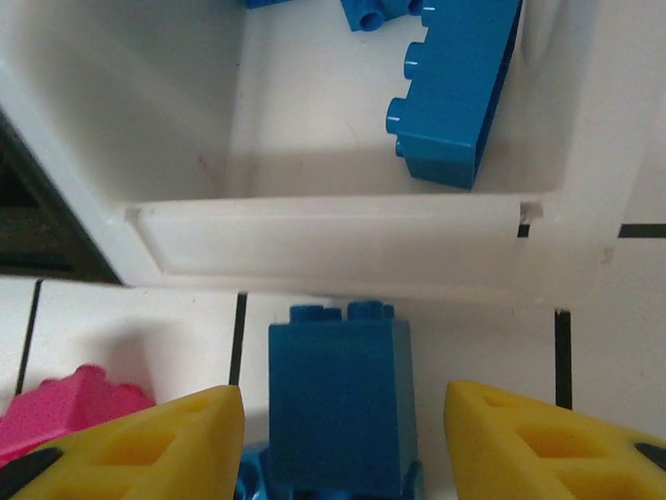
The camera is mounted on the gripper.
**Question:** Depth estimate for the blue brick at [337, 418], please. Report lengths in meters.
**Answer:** 0.094 m

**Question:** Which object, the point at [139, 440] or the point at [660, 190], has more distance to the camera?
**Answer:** the point at [660, 190]

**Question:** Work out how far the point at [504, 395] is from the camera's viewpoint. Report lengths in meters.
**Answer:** 0.081 m

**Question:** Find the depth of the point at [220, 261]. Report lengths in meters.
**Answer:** 0.106 m

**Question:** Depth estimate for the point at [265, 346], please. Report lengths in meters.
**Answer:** 0.137 m

